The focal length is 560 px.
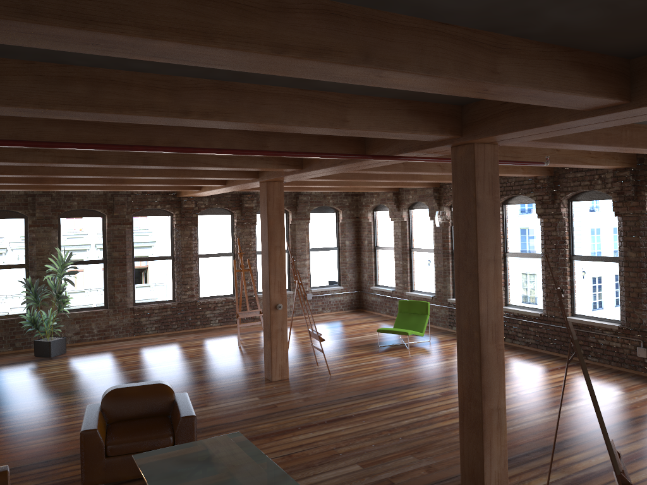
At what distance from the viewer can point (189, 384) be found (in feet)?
28.0

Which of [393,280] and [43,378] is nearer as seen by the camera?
[43,378]

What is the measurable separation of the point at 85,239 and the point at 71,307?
4.79 feet

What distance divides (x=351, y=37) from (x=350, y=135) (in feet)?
6.64

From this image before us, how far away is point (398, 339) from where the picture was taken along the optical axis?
11.4 metres

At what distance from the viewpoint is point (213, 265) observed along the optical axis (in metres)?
13.3

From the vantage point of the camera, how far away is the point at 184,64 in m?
2.36

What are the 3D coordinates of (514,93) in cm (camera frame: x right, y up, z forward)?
(105, 68, 309)

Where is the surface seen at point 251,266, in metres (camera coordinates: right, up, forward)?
(-1.75, -1.22, 13.64)

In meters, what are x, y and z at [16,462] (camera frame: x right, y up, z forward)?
(-3.22, -2.58, 5.87)

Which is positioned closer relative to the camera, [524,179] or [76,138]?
[76,138]

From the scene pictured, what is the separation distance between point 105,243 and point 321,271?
5444 mm

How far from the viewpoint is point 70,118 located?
3.46 metres

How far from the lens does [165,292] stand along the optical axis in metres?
12.8

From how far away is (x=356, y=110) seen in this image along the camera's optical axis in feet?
13.8

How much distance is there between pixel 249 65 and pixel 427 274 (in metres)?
11.1

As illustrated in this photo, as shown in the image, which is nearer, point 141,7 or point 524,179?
point 141,7

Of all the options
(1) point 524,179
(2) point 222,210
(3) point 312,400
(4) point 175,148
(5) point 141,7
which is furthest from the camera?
(2) point 222,210

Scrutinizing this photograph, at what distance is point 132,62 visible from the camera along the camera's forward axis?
10.5 feet

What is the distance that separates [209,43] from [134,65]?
137cm

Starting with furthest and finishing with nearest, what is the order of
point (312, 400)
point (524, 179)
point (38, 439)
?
point (524, 179), point (312, 400), point (38, 439)

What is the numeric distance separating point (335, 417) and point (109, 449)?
2.78 meters

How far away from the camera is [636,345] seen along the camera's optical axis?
8.49 m
